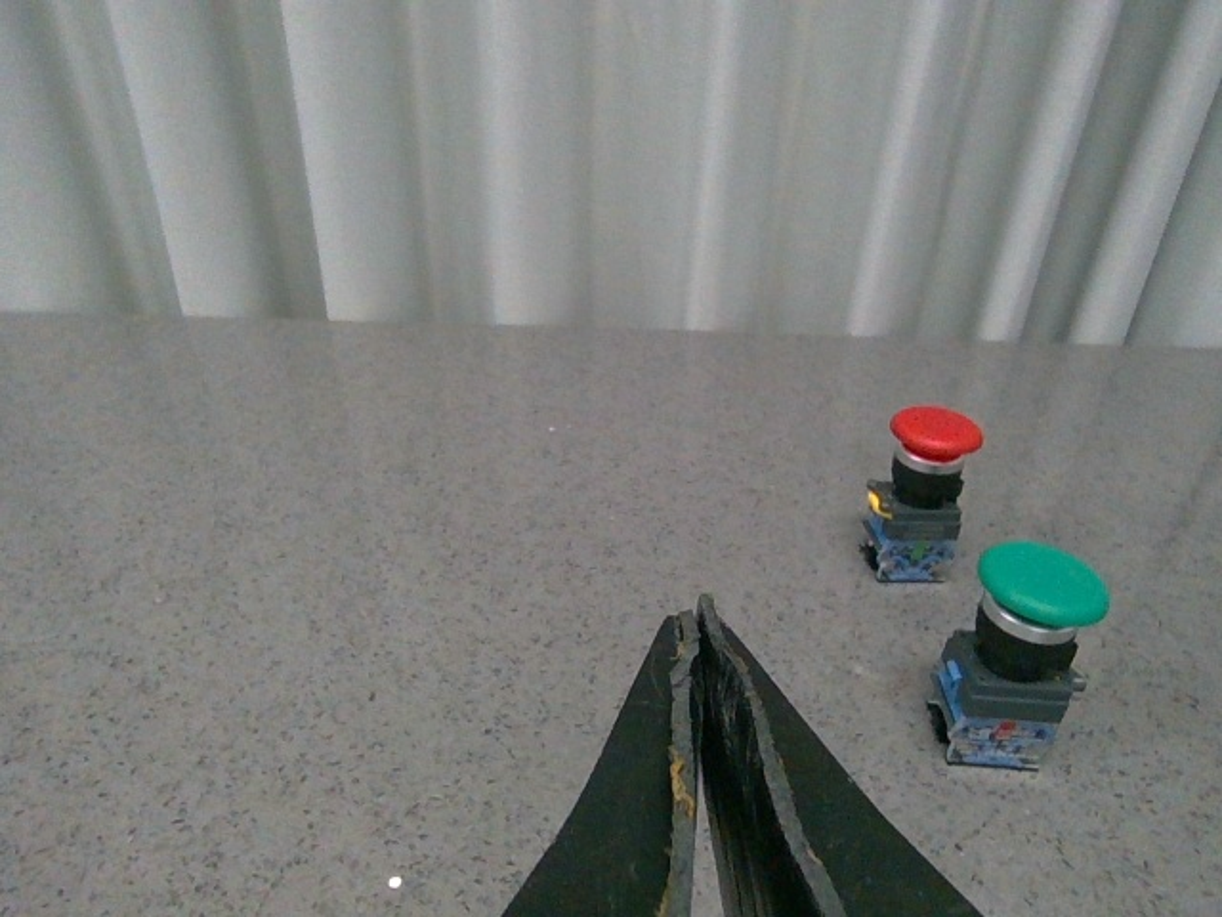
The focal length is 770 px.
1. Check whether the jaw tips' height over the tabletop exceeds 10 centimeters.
yes
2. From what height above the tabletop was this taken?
21.6 centimeters
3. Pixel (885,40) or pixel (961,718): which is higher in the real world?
pixel (885,40)
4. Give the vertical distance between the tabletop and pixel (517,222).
9.0 centimeters
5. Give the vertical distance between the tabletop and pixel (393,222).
8.4 centimeters
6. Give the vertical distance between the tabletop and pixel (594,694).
0.0 centimeters
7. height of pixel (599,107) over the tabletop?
17.4 centimeters
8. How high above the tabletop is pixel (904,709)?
0.0 centimeters
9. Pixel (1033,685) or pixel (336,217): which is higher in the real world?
pixel (336,217)
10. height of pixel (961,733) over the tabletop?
1.6 centimeters
